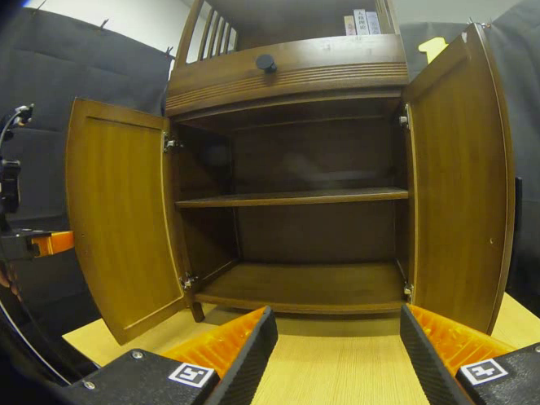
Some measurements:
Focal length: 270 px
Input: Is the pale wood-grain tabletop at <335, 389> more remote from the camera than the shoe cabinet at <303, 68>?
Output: no
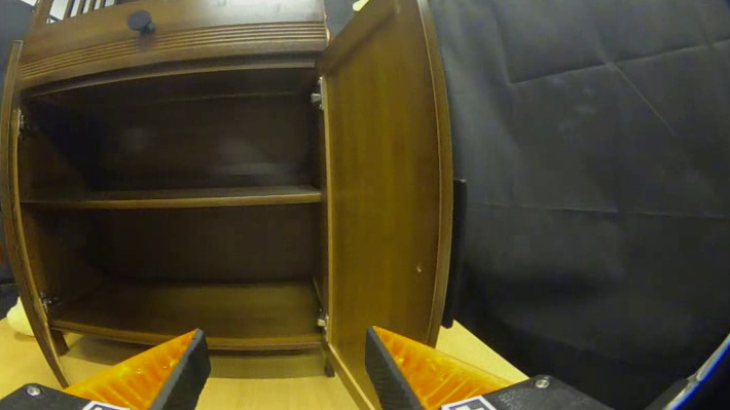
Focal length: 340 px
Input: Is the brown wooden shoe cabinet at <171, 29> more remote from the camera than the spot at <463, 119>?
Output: no
